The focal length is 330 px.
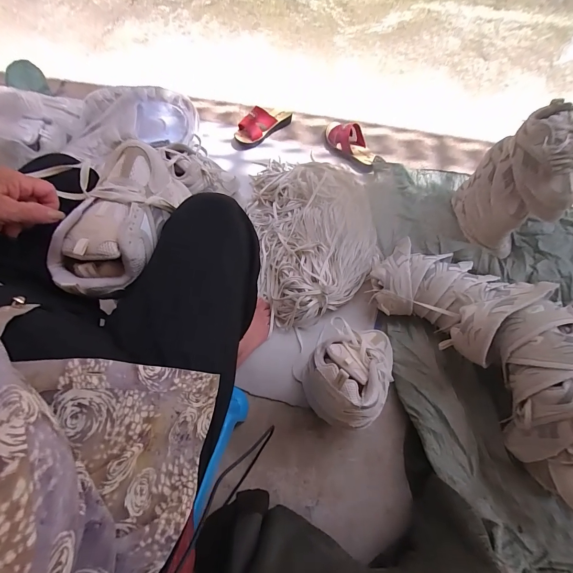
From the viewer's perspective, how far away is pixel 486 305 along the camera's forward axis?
61.5cm

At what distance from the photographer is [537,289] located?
60.6 cm

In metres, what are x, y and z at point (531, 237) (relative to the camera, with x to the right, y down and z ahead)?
(0.674, -0.135, 0.894)

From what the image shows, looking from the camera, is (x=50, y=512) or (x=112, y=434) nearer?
(x=50, y=512)

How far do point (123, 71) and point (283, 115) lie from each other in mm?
849

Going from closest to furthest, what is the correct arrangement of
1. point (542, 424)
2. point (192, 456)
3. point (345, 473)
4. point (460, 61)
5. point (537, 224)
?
point (192, 456) < point (542, 424) < point (345, 473) < point (537, 224) < point (460, 61)

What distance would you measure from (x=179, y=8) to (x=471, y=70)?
1259mm

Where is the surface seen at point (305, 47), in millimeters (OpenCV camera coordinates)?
(81, -1024, 1390)

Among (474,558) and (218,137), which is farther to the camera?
(218,137)

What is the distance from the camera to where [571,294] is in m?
0.803

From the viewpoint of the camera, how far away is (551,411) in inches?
21.32

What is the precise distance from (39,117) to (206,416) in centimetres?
92.2

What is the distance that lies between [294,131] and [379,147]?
28.6 cm

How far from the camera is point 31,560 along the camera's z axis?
0.424 ft

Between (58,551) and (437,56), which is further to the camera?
(437,56)

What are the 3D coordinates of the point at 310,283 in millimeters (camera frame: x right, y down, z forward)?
(55, -7, 737)

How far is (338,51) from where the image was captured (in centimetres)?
133.3

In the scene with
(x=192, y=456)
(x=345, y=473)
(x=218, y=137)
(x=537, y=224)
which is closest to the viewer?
(x=192, y=456)

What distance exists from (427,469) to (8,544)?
2.205 feet

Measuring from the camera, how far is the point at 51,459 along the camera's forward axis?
0.525 feet

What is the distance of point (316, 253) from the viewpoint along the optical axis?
0.786m

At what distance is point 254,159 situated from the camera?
3.332 feet

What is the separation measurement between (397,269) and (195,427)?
22.25 inches
